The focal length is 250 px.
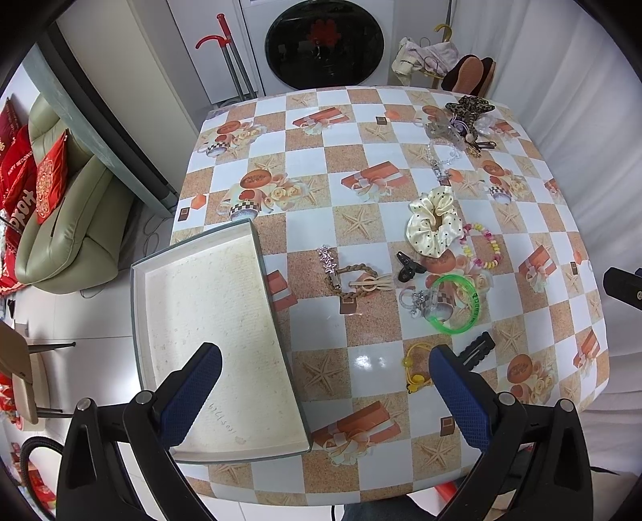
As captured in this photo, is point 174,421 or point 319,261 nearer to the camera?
point 174,421

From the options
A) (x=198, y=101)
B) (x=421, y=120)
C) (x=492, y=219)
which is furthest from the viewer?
(x=198, y=101)

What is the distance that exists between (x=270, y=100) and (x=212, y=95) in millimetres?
733

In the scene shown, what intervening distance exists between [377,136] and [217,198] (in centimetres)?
29.7

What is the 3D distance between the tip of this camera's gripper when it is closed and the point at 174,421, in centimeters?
8.6

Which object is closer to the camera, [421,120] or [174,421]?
[174,421]

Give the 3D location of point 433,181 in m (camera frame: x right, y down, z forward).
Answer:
(0.176, -0.148, 0.350)

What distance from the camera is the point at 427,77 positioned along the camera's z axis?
2.389ft

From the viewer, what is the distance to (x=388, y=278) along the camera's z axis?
1.002 feet

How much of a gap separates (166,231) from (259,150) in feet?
2.945

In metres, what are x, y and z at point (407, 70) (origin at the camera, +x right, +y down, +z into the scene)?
(0.309, -0.750, 0.644)

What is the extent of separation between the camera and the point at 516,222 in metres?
0.320

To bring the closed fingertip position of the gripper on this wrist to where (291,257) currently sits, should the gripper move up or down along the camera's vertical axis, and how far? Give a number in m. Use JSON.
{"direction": "up", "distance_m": 0.056}

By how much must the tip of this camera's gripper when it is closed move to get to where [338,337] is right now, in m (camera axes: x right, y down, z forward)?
(0.018, 0.040, 0.157)

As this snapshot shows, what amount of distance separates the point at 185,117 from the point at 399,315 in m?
0.941

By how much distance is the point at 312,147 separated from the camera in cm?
38.5

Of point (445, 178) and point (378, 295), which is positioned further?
point (445, 178)

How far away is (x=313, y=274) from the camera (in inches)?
12.38

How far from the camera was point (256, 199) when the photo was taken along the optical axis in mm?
358

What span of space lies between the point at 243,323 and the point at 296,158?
0.274 metres

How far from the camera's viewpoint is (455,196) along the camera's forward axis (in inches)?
13.36

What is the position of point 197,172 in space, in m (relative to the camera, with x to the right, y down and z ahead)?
(-0.234, -0.189, 0.390)

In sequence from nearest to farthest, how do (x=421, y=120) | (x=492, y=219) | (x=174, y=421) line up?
(x=174, y=421) < (x=492, y=219) < (x=421, y=120)

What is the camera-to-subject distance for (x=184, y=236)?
34.7cm

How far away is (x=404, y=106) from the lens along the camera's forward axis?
411 mm

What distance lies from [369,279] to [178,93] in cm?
88.3

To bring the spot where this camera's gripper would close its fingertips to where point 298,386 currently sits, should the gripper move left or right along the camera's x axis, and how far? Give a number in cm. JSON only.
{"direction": "left", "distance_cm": 2.9}
